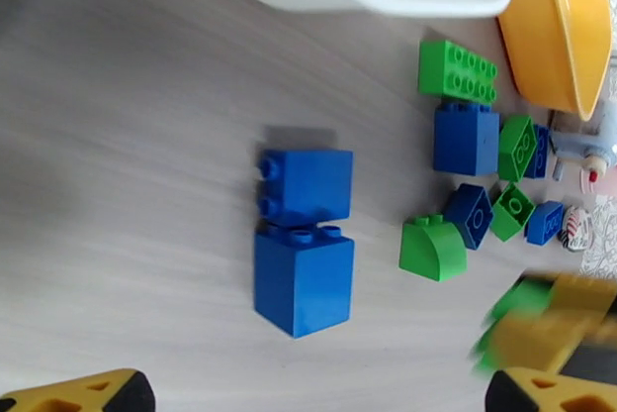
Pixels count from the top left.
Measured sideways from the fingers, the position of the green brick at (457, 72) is 3.5 inches to the right.
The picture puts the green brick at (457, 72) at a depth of 9.1 inches.
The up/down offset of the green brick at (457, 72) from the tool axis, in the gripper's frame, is 1.9 inches up.
